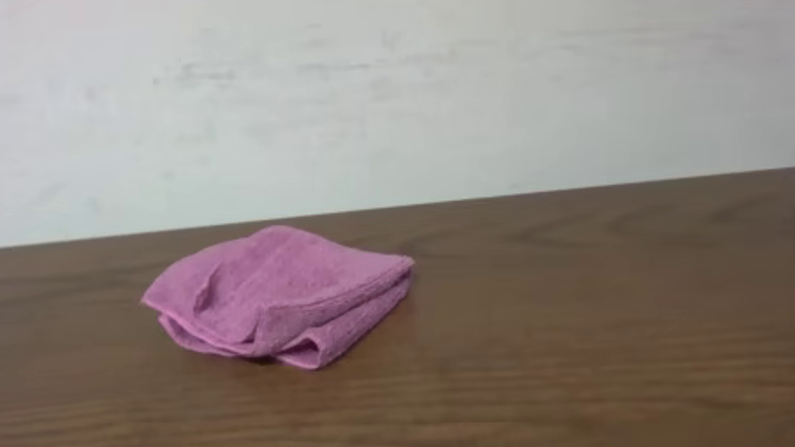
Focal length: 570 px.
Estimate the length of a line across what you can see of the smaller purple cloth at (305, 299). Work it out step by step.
Real size ~ 18.0 cm
Opposite edges: (158, 276), (388, 312)
Size in the image = sqrt((388 - 158)**2 + (312 - 276)**2) = 233 px
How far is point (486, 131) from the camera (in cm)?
62.9
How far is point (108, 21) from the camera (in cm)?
55.1
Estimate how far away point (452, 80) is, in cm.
60.5
